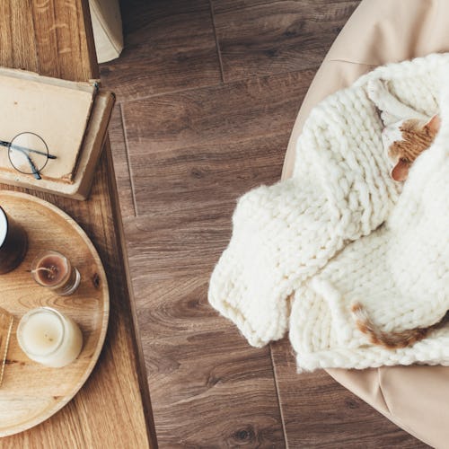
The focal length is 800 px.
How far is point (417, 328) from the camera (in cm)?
91.7
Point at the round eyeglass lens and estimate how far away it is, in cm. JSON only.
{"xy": [28, 153], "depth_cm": 90.9}
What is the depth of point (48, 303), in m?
0.93
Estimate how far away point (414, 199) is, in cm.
92.2
